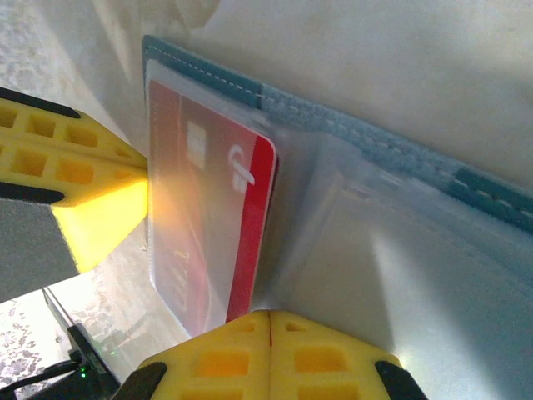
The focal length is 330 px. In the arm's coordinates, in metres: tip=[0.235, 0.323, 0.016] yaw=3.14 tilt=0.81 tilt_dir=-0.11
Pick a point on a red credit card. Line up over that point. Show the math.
Red credit card: at (211, 164)
Spot straight below the gripper: (280, 319)
Offset right in the picture ~ -0.021 m
Offset up in the picture ~ 0.044 m
Picture right, in the arm's axes = (cos(yaw), sin(yaw)) = (cos(3.14), sin(3.14)) = (-1.000, 0.002)
Picture up, in the arm's axes = (-sin(yaw), cos(yaw)) = (-0.002, -1.000)
Move = offset right * picture right + offset up * picture up = -0.021 * (-1.000, 0.002) + 0.044 * (-0.002, -1.000) = (0.021, -0.044) m
New position = tip + move = (0.235, 0.323) + (0.021, -0.044) = (0.256, 0.279) m
Length of the move = sqrt(0.021**2 + (-0.044)**2) = 0.049 m
Lined up to begin with (within 0.02 m)? 0.049 >= 0.02, so no
